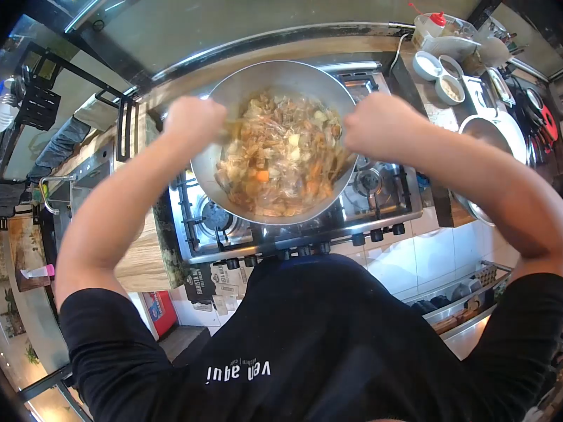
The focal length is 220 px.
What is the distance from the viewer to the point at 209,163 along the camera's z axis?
1.700ft

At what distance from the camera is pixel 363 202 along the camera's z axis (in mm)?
609

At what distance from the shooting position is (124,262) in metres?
0.60

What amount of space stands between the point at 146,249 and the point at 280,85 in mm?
641

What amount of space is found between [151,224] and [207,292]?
1.08m

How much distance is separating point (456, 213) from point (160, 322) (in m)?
1.85

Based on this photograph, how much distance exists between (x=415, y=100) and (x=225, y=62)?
0.63 meters

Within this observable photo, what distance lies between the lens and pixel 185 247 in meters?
0.65

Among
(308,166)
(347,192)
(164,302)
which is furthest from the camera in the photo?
(164,302)

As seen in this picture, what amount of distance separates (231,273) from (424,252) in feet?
4.67

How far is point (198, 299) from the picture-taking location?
1518mm

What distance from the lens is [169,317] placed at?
4.645ft

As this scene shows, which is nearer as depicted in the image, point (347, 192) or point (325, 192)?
point (325, 192)

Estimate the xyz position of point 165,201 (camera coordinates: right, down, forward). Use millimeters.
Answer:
(-394, -32, 659)

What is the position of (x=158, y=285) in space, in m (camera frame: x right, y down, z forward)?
(-0.400, 0.239, 0.593)

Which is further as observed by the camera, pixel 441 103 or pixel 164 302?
pixel 164 302

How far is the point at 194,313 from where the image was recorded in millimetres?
1520

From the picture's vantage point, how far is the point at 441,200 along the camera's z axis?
1.767 ft

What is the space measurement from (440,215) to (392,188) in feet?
0.63

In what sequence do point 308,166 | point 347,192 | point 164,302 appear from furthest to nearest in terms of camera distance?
point 164,302
point 347,192
point 308,166

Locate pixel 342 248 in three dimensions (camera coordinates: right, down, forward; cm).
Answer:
(40.2, 25.0, 139.2)

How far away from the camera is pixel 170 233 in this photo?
66.9 cm
